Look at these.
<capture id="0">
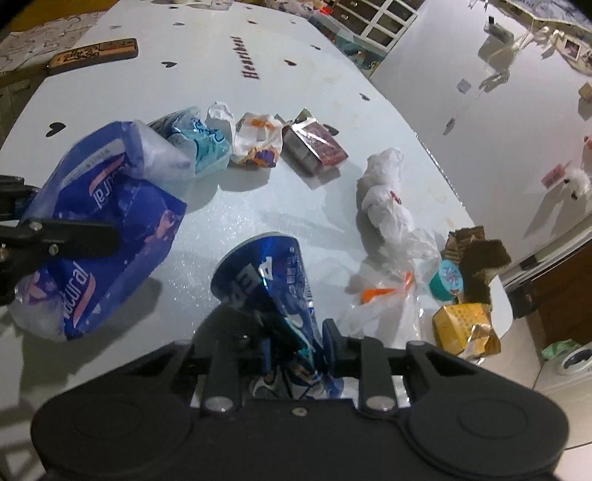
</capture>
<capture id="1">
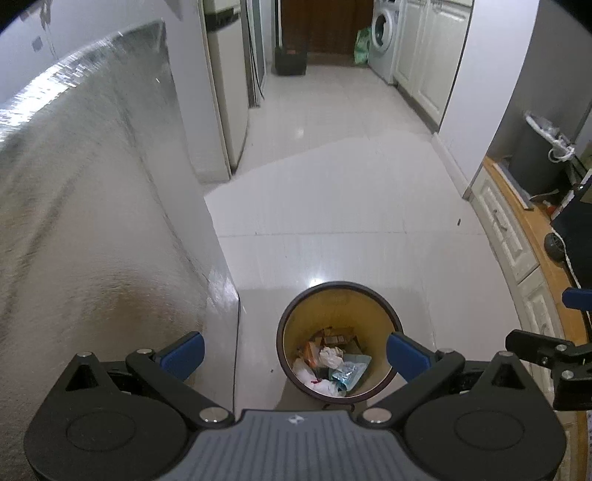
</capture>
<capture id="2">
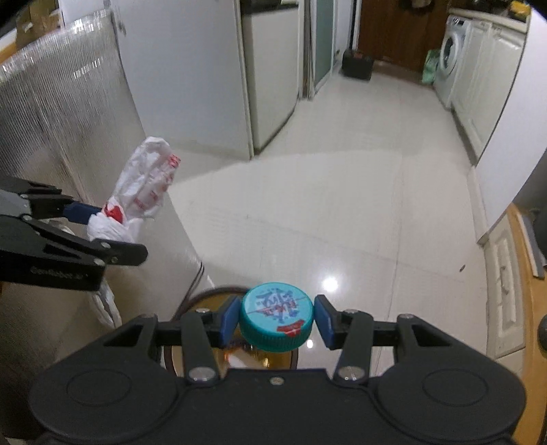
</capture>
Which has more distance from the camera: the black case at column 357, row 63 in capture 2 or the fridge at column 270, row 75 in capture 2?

the black case

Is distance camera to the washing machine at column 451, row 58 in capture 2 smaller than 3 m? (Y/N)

Y

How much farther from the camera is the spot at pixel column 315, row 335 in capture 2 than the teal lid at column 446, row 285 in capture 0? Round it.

0.37 m

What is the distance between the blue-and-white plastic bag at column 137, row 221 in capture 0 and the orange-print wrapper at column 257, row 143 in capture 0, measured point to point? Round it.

0.15 m

